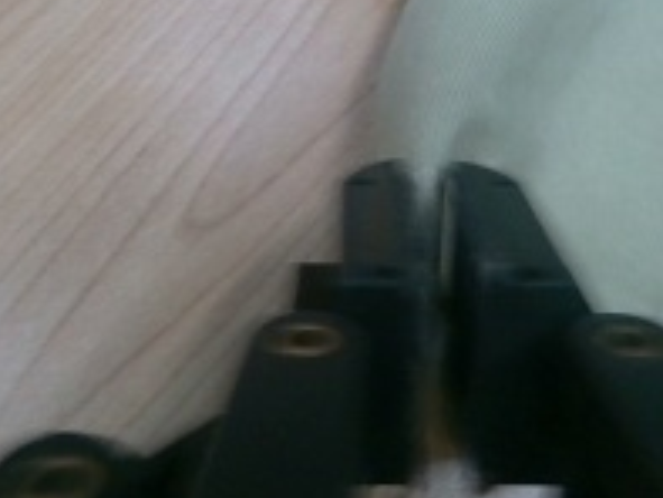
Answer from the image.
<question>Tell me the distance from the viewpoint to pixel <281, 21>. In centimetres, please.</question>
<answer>Somewhere near 13.7 centimetres.</answer>
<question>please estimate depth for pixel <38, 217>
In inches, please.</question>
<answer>4.8 inches.</answer>
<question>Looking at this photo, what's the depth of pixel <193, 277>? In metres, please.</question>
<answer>I'd say 0.119 metres.</answer>
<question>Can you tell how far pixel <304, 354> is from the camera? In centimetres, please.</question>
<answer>6.9 centimetres from the camera.</answer>
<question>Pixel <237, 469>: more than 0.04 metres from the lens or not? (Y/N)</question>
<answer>Y</answer>
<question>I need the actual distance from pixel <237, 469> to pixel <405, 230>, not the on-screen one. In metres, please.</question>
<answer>That's roughly 0.038 metres.</answer>
